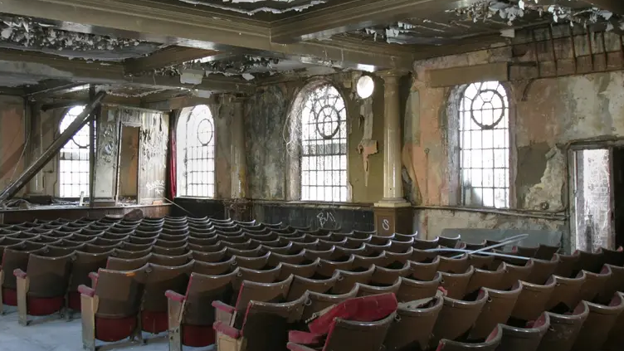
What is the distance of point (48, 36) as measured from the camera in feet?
27.1

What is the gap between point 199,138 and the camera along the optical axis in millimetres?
15538

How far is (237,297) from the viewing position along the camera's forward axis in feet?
15.0

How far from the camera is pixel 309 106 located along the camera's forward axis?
12.9 meters

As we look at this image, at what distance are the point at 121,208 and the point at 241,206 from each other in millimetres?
2735

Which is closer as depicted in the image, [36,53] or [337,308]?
[337,308]

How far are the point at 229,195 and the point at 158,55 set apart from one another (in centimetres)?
479

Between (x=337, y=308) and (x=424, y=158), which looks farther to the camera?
(x=424, y=158)

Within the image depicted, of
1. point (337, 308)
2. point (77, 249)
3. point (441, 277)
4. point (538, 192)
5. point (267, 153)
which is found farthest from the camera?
point (267, 153)

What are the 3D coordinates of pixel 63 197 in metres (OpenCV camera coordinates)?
(-6.40, 0.58, 15.51)

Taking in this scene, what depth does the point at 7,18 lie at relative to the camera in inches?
250

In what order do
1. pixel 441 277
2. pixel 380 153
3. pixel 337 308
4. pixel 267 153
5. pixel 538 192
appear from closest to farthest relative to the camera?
pixel 337 308 < pixel 441 277 < pixel 538 192 < pixel 380 153 < pixel 267 153

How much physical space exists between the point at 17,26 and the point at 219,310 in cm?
515

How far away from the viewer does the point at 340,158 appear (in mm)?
12294

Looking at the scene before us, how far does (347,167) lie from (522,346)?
8905 millimetres

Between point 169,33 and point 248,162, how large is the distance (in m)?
6.80

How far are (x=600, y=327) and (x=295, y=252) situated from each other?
3477mm

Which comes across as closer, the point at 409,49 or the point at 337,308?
the point at 337,308

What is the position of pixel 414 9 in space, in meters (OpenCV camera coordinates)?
(1.10, -1.79, 6.70)

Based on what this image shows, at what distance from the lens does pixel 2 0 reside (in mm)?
5887

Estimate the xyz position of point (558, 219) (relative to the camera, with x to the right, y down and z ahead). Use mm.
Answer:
(3479, 618, 8993)

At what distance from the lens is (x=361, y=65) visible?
9757 millimetres

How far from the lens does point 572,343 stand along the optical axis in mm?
3517
